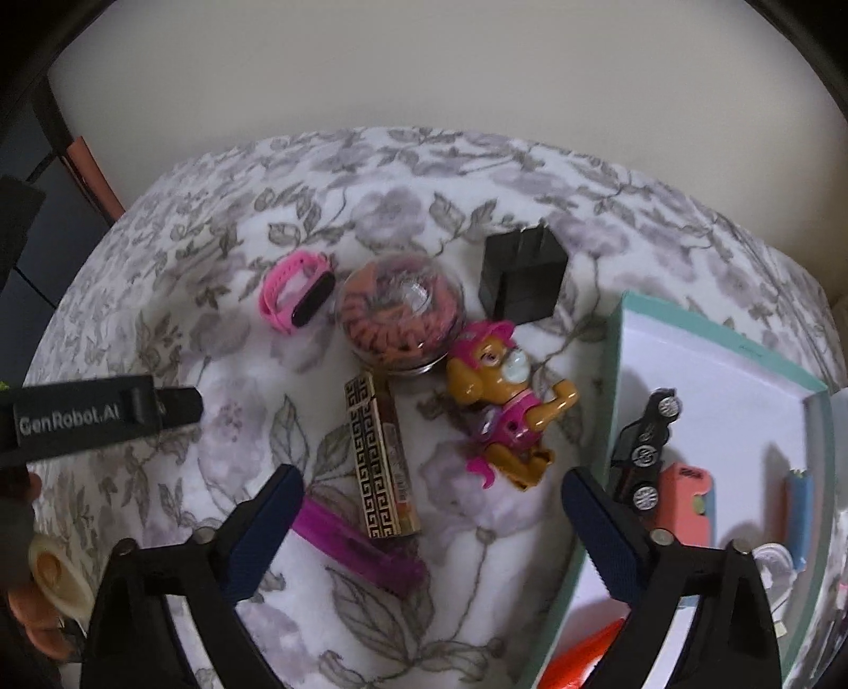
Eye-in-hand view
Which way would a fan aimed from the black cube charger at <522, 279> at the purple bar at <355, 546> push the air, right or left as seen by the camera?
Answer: left
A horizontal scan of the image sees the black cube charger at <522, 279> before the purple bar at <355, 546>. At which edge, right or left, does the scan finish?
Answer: left
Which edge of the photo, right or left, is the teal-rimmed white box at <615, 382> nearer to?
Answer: right
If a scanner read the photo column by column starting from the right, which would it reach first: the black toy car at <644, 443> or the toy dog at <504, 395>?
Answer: the black toy car
